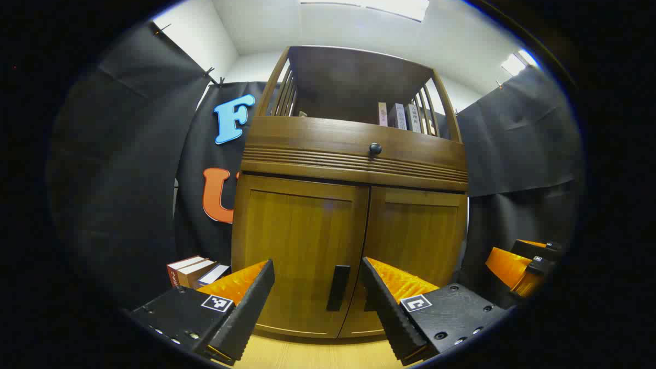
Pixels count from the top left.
Can you tell how far the shoe cabinet at x=351, y=203 is from the camera?
About 35.6cm.

Would you say the point at x=336, y=181 sits under 20cm away from the camera?
No.

How much extra distance from the camera does the point at x=363, y=123 have compared with the point at x=350, y=287?
About 5.7cm.

From the camera's point of view, is the point at x=360, y=257 more than 50cm away?
No.

Please report the distance between the lens and the point at x=406, y=238.
About 35.2cm.

the depth at the point at x=299, y=237?
About 34.6cm.

